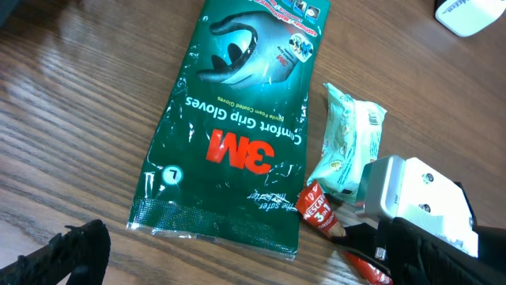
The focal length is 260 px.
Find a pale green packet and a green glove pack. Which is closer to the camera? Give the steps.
Pale green packet: pixel (352, 139), depth ≈ 24.7 cm
Green glove pack: pixel (220, 185), depth ≈ 21.2 cm
Depths: 21.2 < 24.7
Closer to the camera: green glove pack
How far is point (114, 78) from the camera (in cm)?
21.4
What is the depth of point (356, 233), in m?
0.224
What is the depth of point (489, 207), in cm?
36.4
